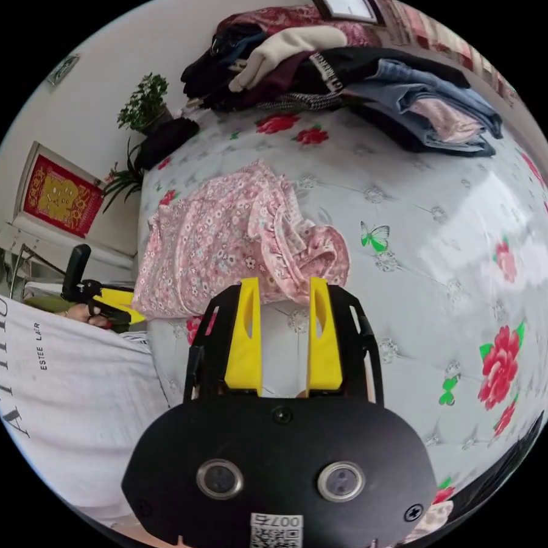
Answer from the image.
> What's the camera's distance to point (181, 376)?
23.5 centimetres.
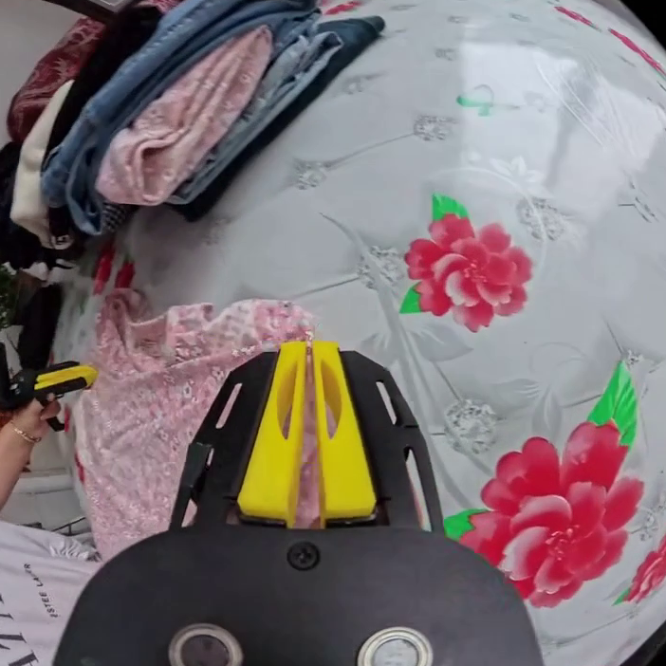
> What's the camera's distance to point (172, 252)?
29.3 centimetres.
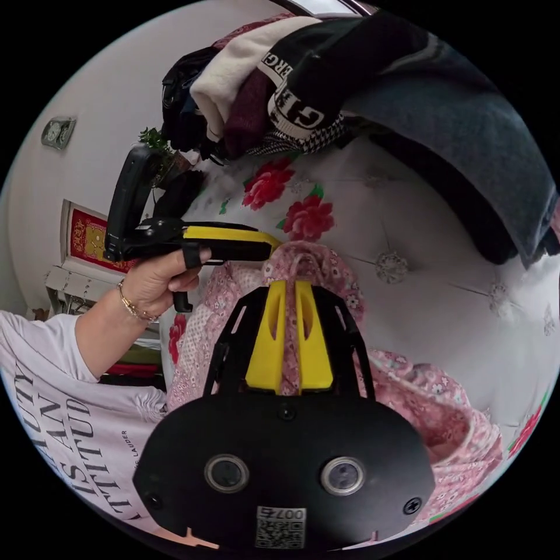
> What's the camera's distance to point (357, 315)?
14.6 centimetres.
